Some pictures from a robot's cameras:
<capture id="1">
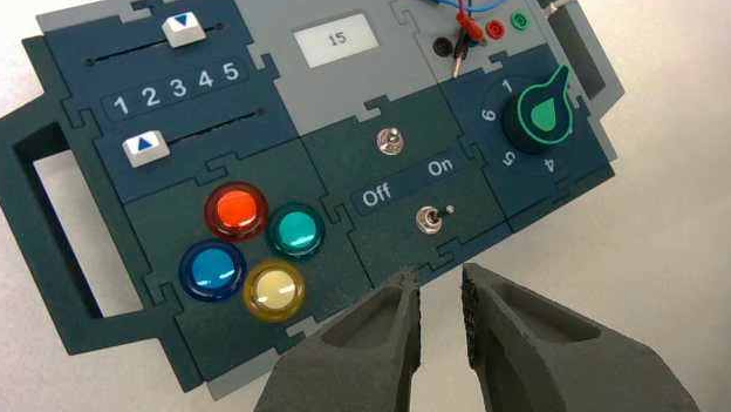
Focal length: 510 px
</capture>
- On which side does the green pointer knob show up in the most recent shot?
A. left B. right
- B
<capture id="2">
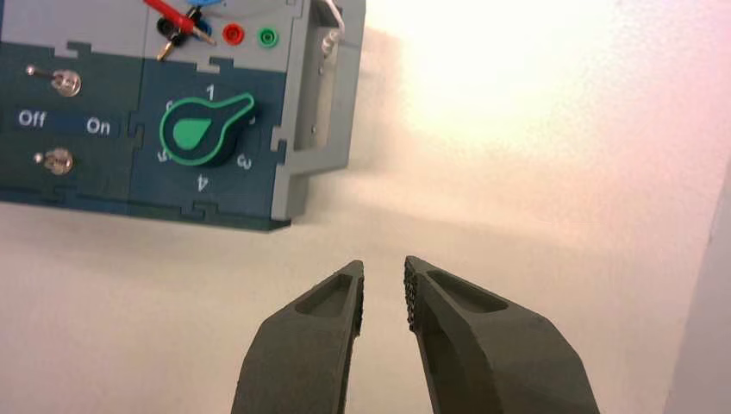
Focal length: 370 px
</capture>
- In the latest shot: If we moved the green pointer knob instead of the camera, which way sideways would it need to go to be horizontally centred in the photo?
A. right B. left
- A
